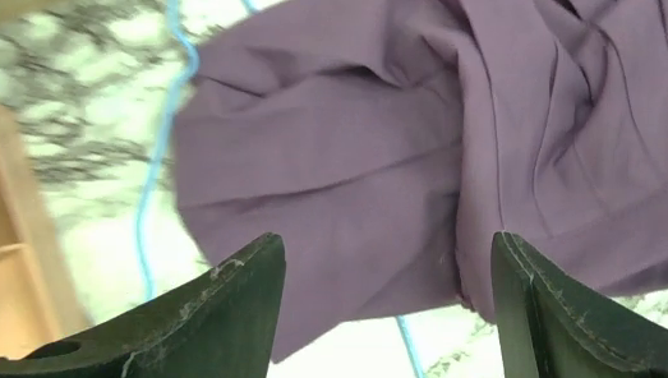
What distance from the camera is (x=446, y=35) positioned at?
31.6 cm

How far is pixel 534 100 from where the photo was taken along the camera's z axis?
0.308 metres

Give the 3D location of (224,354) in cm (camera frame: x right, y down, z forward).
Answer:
(-1.9, 2.9, 10.2)

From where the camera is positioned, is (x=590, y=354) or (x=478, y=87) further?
(x=478, y=87)

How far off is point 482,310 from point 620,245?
0.091 metres

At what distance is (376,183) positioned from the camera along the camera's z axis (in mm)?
339

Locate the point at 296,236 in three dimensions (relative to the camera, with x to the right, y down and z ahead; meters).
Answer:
(-0.021, 0.029, 0.341)

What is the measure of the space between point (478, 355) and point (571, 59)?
0.201 m

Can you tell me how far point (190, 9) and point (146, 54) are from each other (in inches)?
1.56

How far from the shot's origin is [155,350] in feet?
0.255

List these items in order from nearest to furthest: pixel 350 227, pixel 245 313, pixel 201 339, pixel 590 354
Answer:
pixel 590 354 → pixel 201 339 → pixel 245 313 → pixel 350 227

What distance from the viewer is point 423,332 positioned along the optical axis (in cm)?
36.0

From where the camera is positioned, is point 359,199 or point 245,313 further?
point 359,199

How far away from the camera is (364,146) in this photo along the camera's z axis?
33.8cm

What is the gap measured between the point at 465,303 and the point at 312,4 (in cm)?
21.3

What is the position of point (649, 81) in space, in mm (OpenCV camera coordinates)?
(197, -68, 319)

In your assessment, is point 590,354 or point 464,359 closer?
point 590,354

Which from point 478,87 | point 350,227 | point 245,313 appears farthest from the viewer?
point 350,227

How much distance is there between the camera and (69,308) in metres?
0.322

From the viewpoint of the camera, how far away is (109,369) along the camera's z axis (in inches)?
2.61

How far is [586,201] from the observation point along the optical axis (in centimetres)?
32.2

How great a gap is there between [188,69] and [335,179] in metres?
0.116

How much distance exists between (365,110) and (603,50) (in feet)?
0.501
